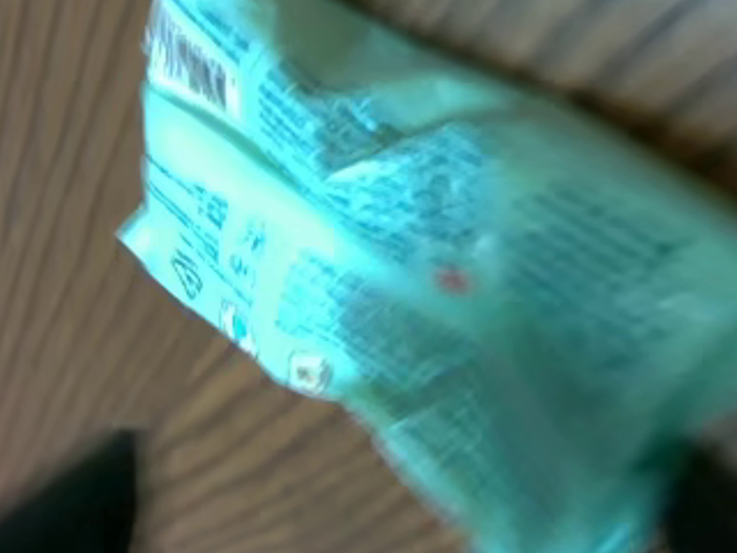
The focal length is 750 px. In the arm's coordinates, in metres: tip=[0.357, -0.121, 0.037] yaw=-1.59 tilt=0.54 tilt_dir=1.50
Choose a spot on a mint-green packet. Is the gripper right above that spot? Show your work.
Mint-green packet: pixel (470, 273)
Going straight down, the gripper lands at: (468, 389)
Offset right in the image ≈ -0.002 m
Offset up in the image ≈ 0.018 m
Image right, in the arm's axes = (cos(yaw), sin(yaw)) = (cos(-1.59), sin(-1.59)) = (-0.019, -1.000)
Image up, in the arm's axes = (-sin(yaw), cos(yaw)) = (1.000, -0.019)
Move = offset right · image right + offset up · image up = -0.002 · (-0.019, -1.000) + 0.018 · (1.000, -0.019) = (0.018, 0.002) m
New position = tip + move = (0.357, -0.121) + (0.018, 0.002) = (0.375, -0.119) m
Length of the move = √(0.018² + 0.002²) = 0.018 m
Lined up (within 0.02 m)? 0.018 < 0.02, so yes
